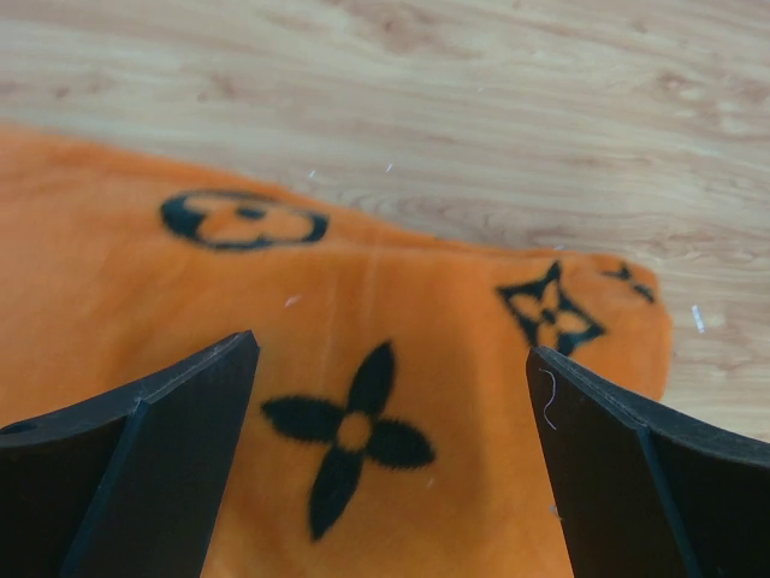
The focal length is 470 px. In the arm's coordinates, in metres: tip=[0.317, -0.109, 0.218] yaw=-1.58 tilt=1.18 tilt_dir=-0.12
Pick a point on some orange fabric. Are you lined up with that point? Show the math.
Orange fabric: at (397, 310)
Going straight down, the gripper lands at: (381, 357)
Offset right in the image ≈ 0.006 m
Offset up in the image ≈ 0.017 m
Image right, in the arm's axes = (cos(yaw), sin(yaw)) = (cos(-1.58), sin(-1.58)) = (-0.009, -1.000)
Image up, in the arm's axes = (-sin(yaw), cos(yaw)) = (1.000, -0.009)
Move = offset right · image right + offset up · image up = 0.006 · (-0.009, -1.000) + 0.017 · (1.000, -0.009) = (0.017, -0.006) m
New position = tip + move = (0.317, -0.109) + (0.017, -0.006) = (0.334, -0.115) m
Length of the move = √(0.017² + (-0.006)²) = 0.018 m
Lined up (within 0.02 m)? 0.018 < 0.02, so yes
